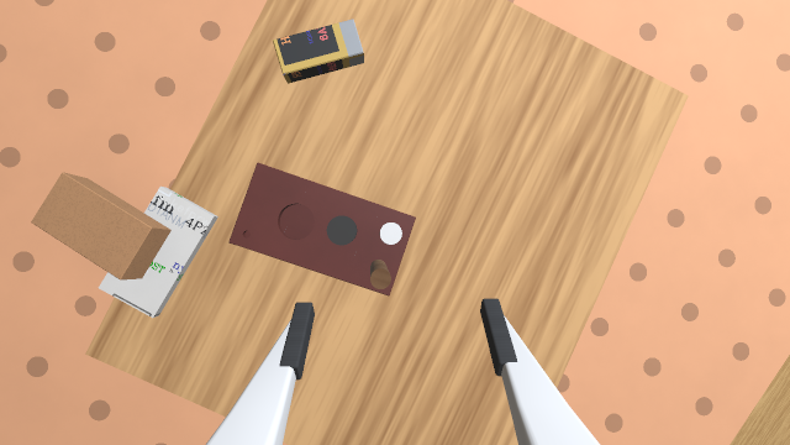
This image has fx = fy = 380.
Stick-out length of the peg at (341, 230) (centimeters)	1.2
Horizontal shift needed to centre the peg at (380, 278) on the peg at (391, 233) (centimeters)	2.8
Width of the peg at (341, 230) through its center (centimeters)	2.2
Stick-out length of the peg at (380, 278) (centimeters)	6.9
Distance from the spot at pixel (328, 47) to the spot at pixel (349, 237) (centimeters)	15.0
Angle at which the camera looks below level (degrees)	86
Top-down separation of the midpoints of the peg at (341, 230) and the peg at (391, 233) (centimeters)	3.7
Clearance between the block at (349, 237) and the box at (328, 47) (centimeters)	7.1
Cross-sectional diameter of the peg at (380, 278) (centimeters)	1.2
